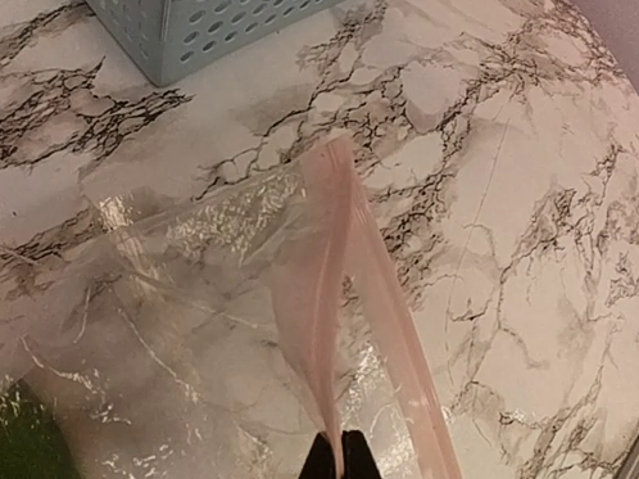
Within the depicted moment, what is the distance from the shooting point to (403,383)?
216 mm

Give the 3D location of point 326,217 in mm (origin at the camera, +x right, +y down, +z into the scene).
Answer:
(4, -11, 225)

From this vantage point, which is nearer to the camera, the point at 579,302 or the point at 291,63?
the point at 291,63

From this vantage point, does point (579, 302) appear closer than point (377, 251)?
No

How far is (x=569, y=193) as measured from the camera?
31.6 cm

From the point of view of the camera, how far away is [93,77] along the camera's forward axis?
20.3cm

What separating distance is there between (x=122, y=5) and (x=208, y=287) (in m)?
0.144

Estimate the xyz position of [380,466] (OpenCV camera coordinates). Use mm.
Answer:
(30, 115, 198)

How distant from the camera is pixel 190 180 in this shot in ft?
0.683

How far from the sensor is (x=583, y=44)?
428 mm

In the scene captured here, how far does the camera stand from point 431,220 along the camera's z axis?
0.834ft

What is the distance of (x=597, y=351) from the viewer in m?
0.279

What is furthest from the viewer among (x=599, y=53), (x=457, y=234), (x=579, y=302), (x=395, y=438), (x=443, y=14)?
(x=599, y=53)

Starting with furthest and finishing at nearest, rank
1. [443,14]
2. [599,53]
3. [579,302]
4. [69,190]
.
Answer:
1. [599,53]
2. [443,14]
3. [579,302]
4. [69,190]

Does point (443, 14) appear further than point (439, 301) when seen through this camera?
Yes

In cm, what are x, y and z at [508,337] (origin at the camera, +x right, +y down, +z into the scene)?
(11.8, 6.2, 25.0)

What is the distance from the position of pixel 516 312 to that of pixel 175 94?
0.245 m

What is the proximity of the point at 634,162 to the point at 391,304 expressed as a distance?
0.370m

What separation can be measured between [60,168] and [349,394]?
0.181 metres

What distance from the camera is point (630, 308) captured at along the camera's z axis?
1.018 feet

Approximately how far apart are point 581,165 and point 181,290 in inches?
13.63

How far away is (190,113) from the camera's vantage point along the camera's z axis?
21.8 centimetres
